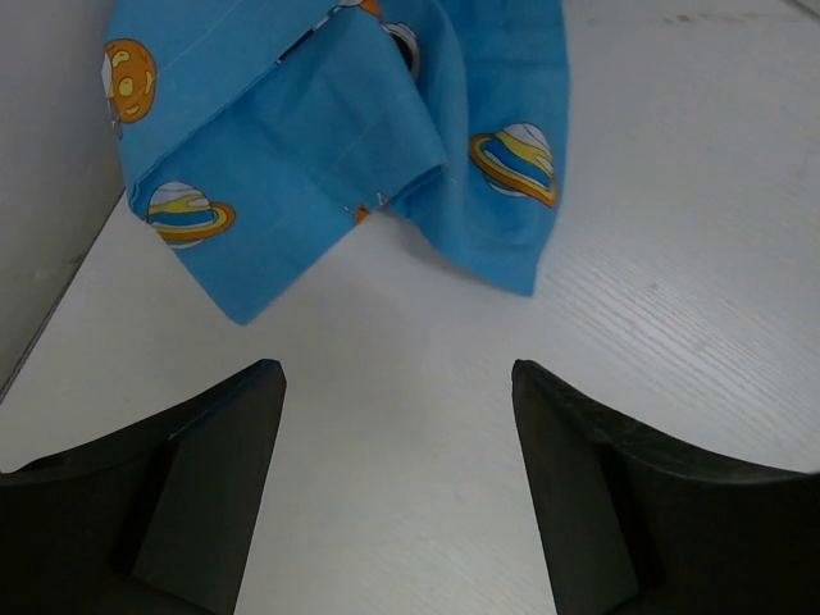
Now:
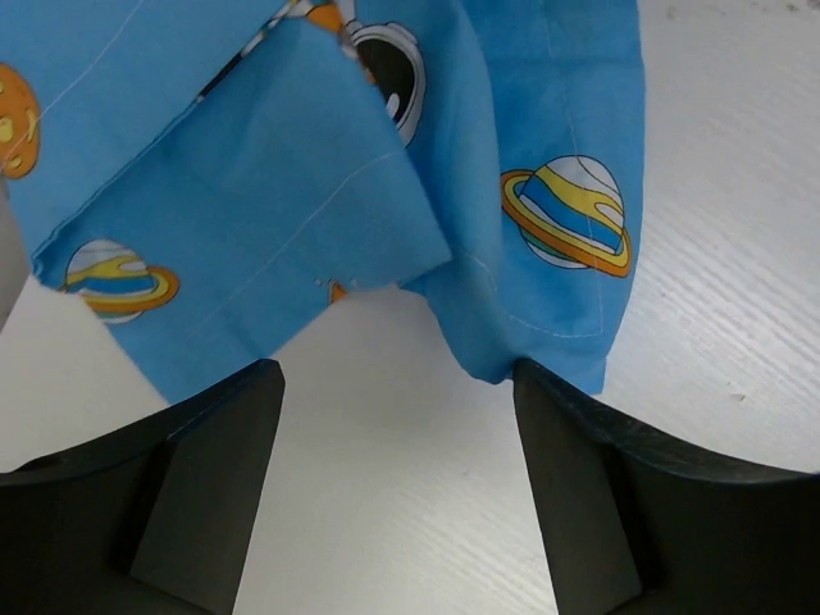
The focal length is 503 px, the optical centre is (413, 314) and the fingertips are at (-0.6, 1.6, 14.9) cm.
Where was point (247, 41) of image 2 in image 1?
[318, 20]
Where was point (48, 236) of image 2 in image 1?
[151, 165]
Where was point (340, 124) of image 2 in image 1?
[378, 73]
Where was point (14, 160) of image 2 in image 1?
[132, 109]
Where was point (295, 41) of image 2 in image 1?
[350, 22]
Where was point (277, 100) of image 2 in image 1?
[335, 63]
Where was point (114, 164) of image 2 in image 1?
[212, 107]
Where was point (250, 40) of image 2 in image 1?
[320, 19]
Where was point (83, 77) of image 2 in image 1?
[194, 46]
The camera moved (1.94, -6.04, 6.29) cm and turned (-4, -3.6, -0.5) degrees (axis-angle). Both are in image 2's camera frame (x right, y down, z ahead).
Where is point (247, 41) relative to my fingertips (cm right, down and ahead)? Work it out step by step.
In image 1: (318, 20)
Lens distortion: small
With the camera's turn undone = (318, 20) rotated by (4, 3.6, 0.5) degrees = (350, -27)
Parallax in x = 350 - 247 = 103 px
Pixels from centre = 350 - 413 = -63 px
Depth = (focal length · move right - pixels from centre · move ahead) / parallax = (503 · 1.94 - (-63) · 6.29) / 103 = (975.82 - (-396.27)) / 103 = 1372.09 / 103 = 13.3 cm
Right of the camera = (x - centre x) · depth / focal length = (247 - 413) · 13.3 / 503 = -4.4 cm
Down from the camera = (y - centre y) · depth / focal length = (41 - 314) · 13.3 / 503 = -7.2 cm
Offset = (right, down, depth) - fingertips = (-4.4, -7.2, 13.3) - (-0.6, 1.6, 14.9) = (-3.8, -8.8, -1.6) cm
Between the fingers? no
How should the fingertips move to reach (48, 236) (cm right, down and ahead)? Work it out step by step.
In image 1: (151, 165)
Lens distortion: small
With the camera's turn undone = (151, 165) rotated by (4, 3.6, 0.5) degrees = (186, 129)
Parallax in x = 186 - 48 = 138 px
Pixels from centre = 186 - 413 = -227 px
Depth = (focal length · move right - pixels from centre · move ahead) / parallax = (503 · 1.94 - (-227) · 6.29) / 138 = (975.82 - (-1427.83)) / 138 = 2403.65 / 138 = 17.4 cm
Right of the camera ≈ -12.8 cm
Down from the camera ≈ -2.8 cm
Offset = (right, down, depth) - fingertips = (-12.8, -2.8, 17.4) - (-0.6, 1.6, 14.9) = (-12.2, -4.4, 2.5) cm
Between the fingers? no
